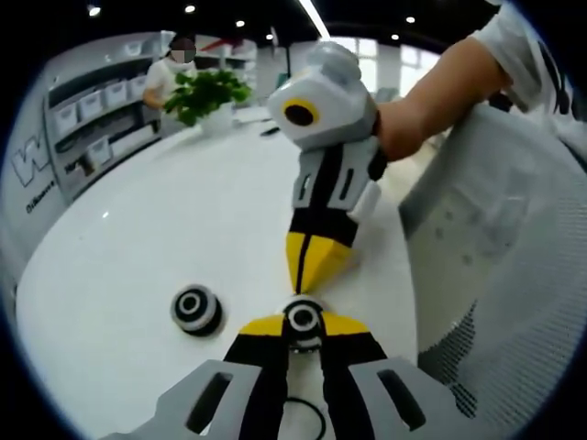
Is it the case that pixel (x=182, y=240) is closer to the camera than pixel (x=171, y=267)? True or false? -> false
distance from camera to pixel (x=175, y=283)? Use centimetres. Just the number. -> 16.1
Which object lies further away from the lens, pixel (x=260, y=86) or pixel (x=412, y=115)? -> pixel (x=260, y=86)
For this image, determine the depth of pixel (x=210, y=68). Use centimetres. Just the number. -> 227.8
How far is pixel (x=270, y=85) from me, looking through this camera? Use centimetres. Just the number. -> 409.2
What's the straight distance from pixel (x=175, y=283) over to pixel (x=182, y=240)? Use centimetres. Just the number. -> 6.6
